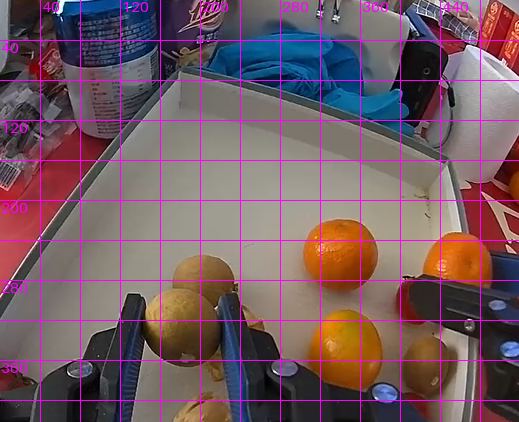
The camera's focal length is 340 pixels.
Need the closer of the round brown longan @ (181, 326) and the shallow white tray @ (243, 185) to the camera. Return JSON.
{"estimate": "round brown longan"}

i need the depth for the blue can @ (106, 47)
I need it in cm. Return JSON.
{"estimate_cm": 15.9}

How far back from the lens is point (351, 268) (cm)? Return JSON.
{"estimate_cm": 15.1}

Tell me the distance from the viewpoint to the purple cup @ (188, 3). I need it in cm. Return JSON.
{"estimate_cm": 18.7}

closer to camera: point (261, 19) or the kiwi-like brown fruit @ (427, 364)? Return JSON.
{"estimate": "kiwi-like brown fruit @ (427, 364)"}

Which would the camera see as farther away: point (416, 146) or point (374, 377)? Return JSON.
{"estimate": "point (416, 146)"}

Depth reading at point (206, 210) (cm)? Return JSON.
{"estimate_cm": 18.9}

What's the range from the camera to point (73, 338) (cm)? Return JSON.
{"estimate_cm": 12.9}

